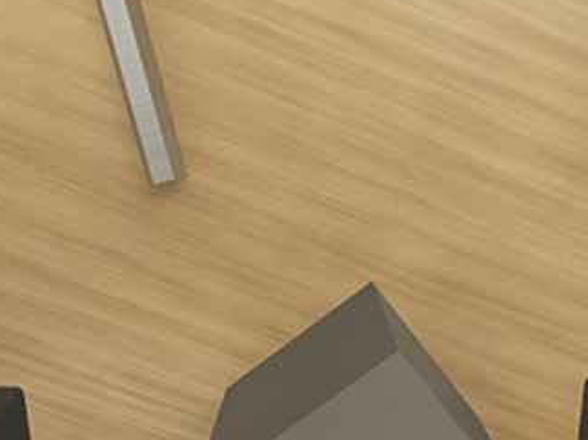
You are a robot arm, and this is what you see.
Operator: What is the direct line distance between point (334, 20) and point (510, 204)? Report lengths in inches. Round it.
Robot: They're about 2 inches apart.
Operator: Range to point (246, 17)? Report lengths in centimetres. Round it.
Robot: Approximately 13 centimetres.
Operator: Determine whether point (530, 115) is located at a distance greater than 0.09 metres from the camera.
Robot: yes
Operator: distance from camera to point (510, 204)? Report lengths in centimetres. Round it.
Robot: It's 13 centimetres away.
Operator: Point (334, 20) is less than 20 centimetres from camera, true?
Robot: yes
